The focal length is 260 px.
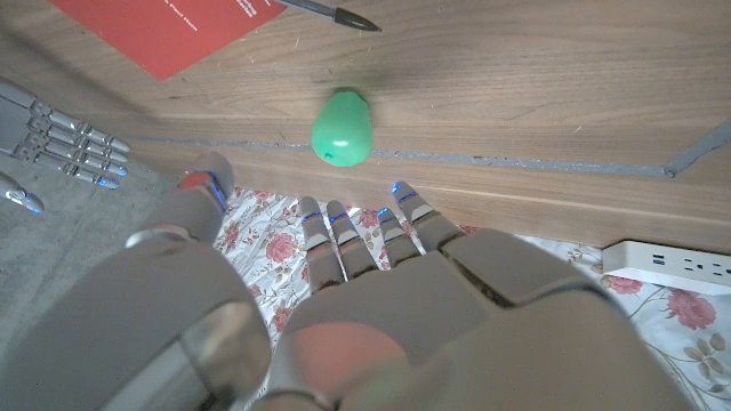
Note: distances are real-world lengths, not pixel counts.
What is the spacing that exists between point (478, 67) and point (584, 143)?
144 mm

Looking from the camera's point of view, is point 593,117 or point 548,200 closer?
point 593,117

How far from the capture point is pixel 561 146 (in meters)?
0.276

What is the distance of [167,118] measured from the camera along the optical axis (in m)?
0.499

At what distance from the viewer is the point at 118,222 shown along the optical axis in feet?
3.094

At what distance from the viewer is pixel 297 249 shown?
0.699 metres

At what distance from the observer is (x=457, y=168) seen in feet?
1.214

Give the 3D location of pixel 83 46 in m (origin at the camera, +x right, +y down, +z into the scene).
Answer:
(-0.384, -0.211, 0.356)

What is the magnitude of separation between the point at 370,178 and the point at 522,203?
257 mm

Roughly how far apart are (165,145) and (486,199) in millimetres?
762

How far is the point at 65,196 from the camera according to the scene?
84.7cm

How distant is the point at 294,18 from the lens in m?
0.227

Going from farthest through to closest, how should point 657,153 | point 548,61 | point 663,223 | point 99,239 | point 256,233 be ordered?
point 99,239 → point 256,233 → point 663,223 → point 657,153 → point 548,61

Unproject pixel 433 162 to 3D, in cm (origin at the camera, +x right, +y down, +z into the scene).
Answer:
(10.7, -6.5, 37.4)

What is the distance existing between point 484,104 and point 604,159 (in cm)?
14.7

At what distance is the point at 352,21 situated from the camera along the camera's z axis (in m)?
0.164

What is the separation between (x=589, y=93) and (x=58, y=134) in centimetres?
68.2

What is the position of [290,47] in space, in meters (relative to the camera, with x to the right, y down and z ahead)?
(-0.070, -0.152, 0.257)

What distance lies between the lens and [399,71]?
0.246 m

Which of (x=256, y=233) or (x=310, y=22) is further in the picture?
(x=256, y=233)

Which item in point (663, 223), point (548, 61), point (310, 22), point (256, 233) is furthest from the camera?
point (256, 233)

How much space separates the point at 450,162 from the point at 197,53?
0.316 m

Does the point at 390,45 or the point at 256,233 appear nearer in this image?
the point at 390,45
